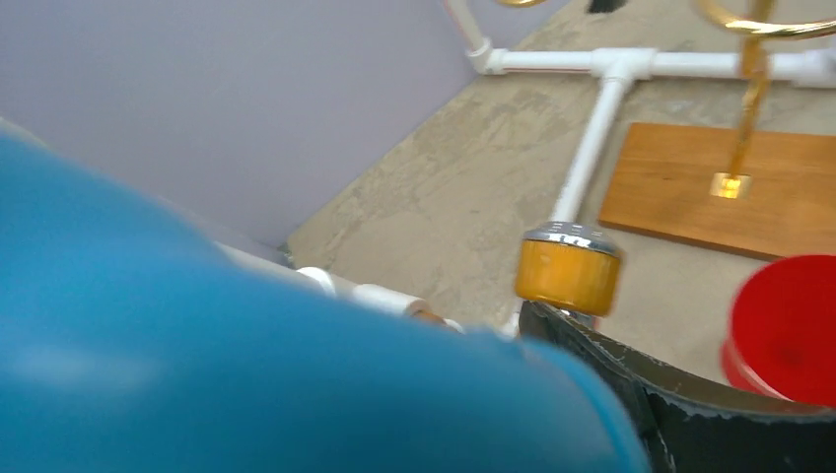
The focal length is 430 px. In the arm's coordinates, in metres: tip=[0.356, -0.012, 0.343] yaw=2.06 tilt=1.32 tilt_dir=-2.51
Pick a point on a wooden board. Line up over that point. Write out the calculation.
Wooden board: at (776, 224)
Going straight down, the gripper lands at: (574, 392)
Error right in the picture ≈ 0.192 m
Error up in the picture ≈ 0.127 m
Picture right, in the arm's axes = (cos(yaw), sin(yaw)) = (cos(2.06), sin(2.06)) = (-0.470, 0.883)
Picture up, in the arm's axes = (-sin(yaw), cos(yaw)) = (-0.883, -0.470)
Move = error right × picture right + error up × picture up = 0.192 × (-0.470, 0.883) + 0.127 × (-0.883, -0.470) = (-0.202, 0.110) m
Goal = tip + move = (0.356, -0.012) + (-0.202, 0.110) = (0.154, 0.098) m
Distance to move = √((-0.202)² + 0.110²) = 0.230 m
Lined up already (within 0.02 m)? 0.230 ≥ 0.02, so no
